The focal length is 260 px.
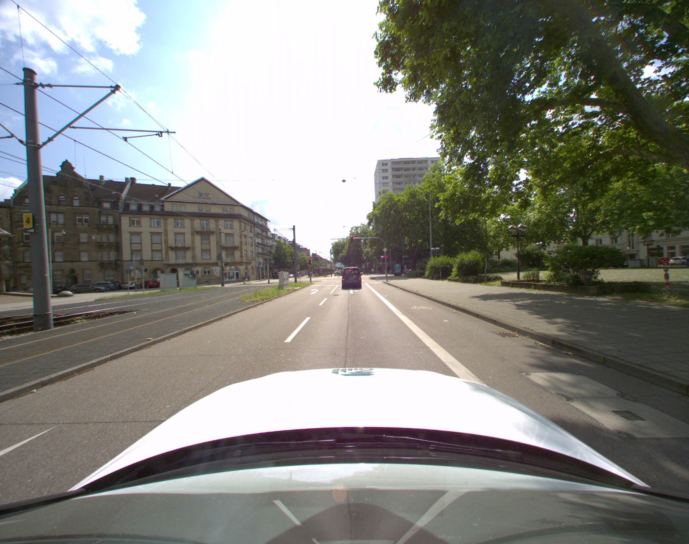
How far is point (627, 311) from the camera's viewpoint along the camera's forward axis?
6679mm

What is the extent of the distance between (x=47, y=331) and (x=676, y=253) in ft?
267

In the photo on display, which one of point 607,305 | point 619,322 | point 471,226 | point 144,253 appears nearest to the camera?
point 619,322

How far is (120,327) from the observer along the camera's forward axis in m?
7.40

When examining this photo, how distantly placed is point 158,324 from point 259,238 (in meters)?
71.7

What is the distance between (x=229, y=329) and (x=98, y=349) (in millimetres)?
2522

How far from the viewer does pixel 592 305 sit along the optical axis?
25.8 ft

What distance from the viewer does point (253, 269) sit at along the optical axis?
2717 inches

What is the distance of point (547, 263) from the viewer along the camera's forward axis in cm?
1171

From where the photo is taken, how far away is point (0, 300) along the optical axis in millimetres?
24548

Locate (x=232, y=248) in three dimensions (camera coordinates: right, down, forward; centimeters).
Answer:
(-2771, -509, 6139)

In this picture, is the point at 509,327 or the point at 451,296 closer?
the point at 509,327

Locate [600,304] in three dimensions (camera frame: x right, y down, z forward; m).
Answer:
(7.68, 1.03, 7.87)

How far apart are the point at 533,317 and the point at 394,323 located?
3772 mm

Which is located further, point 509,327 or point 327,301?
point 327,301

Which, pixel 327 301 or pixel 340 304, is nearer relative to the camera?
pixel 340 304

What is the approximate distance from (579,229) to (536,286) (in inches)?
1654

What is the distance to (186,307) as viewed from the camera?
452 inches

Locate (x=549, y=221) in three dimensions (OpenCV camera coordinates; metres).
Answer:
(36.32, -8.74, 46.91)

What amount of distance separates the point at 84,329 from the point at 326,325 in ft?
22.8

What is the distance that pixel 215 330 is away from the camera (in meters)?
6.86

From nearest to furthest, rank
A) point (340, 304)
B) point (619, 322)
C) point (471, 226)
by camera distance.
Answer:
1. point (619, 322)
2. point (340, 304)
3. point (471, 226)

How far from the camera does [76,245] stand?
164 feet
